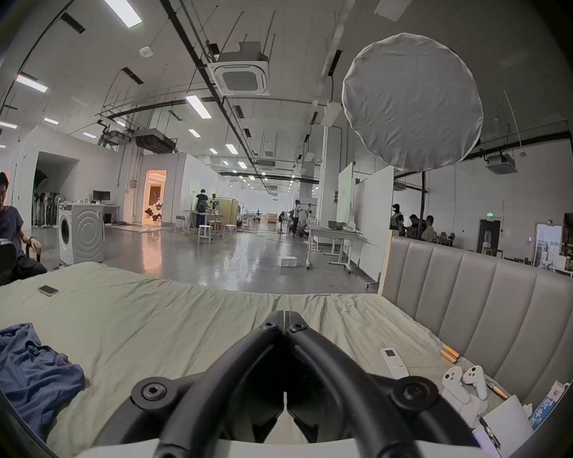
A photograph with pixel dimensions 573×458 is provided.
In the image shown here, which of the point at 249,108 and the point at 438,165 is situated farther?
the point at 249,108

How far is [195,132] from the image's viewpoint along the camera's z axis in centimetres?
668.3

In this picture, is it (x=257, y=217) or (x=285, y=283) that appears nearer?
(x=285, y=283)

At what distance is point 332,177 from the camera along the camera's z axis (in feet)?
19.132

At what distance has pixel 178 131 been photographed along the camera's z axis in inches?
249.08

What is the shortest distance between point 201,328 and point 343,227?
338.8cm

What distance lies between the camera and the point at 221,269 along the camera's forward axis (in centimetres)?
280.9

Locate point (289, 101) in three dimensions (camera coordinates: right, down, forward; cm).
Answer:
(11.2, -435.6, 557.6)

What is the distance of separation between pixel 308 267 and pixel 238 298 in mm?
2585

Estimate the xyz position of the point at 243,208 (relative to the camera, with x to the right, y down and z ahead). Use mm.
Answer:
(-1663, -812, 7204)

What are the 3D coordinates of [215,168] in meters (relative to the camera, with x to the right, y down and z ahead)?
(-3.028, -2.571, 7.500)

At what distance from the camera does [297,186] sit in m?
7.346

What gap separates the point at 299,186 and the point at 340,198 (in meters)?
3.186

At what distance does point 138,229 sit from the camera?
5.042 meters

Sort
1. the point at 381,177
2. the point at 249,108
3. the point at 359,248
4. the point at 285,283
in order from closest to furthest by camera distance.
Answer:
the point at 285,283 → the point at 381,177 → the point at 359,248 → the point at 249,108

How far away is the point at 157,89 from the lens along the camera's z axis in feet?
13.607

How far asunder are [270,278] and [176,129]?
7.279 m

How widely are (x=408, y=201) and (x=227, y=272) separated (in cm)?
882.8

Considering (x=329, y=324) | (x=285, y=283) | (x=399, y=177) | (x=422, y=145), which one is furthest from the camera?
(x=399, y=177)

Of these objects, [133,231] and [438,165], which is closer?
[438,165]

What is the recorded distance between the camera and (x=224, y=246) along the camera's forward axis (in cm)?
447.9

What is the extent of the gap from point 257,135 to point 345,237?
6.291m

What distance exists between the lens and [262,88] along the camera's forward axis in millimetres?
2942
